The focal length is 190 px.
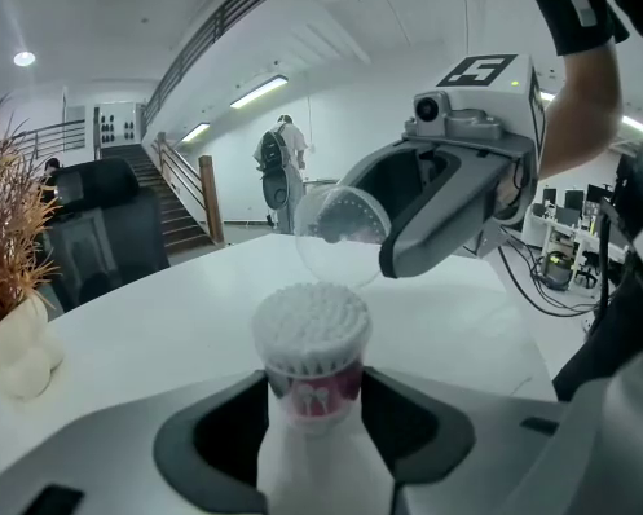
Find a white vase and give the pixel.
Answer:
[14,352]

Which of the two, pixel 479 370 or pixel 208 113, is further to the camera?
pixel 208 113

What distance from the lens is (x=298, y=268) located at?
358 millimetres

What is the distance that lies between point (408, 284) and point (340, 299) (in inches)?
9.10

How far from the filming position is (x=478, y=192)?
84 mm

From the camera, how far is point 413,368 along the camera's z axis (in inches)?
5.49

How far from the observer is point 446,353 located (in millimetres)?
149

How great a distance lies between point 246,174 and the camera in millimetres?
3654

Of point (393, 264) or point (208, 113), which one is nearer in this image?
point (393, 264)

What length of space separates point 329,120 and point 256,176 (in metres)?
1.715

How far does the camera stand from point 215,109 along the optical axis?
3075mm

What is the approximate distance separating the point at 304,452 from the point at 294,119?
3610mm

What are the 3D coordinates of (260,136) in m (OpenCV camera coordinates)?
(-1.079, -2.229, 3.215)

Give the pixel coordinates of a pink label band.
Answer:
(312,386)

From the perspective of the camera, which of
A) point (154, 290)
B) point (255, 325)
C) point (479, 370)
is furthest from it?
point (154, 290)

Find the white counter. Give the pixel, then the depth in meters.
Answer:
(142,334), 0.168 meters

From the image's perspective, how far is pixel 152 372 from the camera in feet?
0.406

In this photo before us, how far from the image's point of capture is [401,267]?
0.284ft

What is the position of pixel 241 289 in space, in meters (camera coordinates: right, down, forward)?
(-0.123, 0.047, 0.281)

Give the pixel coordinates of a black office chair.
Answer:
(105,224)

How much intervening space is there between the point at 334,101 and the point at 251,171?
6.532 ft
